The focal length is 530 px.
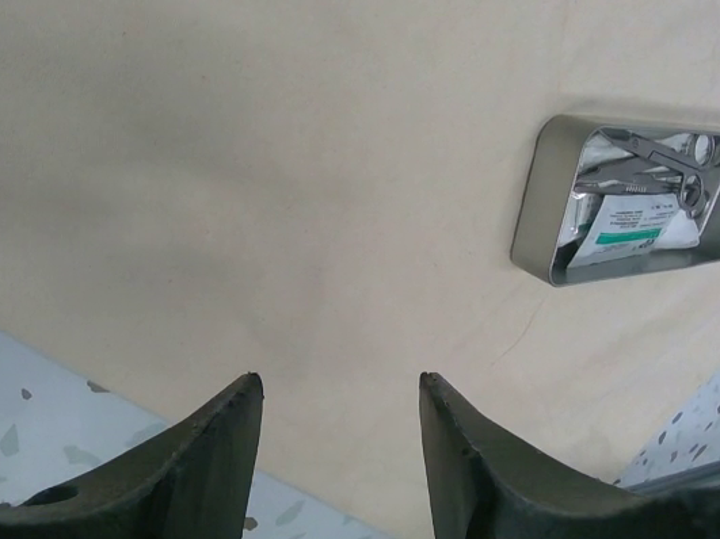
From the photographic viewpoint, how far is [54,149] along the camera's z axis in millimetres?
177

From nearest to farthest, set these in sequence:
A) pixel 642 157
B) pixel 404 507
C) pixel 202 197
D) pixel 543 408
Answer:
pixel 202 197, pixel 642 157, pixel 404 507, pixel 543 408

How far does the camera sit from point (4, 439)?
208 millimetres

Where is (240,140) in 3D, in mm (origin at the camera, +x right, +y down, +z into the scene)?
(-46, -49, 204)

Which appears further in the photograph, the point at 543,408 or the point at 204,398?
the point at 543,408

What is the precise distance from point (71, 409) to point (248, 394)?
5.23 inches

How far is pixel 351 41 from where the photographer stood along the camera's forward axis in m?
0.209

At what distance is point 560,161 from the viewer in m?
0.267

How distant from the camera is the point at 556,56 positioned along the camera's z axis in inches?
10.19

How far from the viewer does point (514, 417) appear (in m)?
0.379

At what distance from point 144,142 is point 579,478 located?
6.86 inches

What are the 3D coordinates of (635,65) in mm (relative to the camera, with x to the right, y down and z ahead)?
(150, -111, 287)

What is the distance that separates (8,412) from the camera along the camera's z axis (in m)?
0.205

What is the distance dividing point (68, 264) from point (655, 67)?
31.0cm

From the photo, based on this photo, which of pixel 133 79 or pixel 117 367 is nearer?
pixel 133 79

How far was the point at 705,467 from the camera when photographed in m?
0.640

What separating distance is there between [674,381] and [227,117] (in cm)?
47.7

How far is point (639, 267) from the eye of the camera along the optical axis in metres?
0.341

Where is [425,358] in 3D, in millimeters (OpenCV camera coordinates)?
(38, 52, 304)

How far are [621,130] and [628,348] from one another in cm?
20.0

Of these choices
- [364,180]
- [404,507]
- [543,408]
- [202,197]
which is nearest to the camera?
[202,197]

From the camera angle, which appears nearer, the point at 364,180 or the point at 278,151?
the point at 278,151

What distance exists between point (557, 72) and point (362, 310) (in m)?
0.153
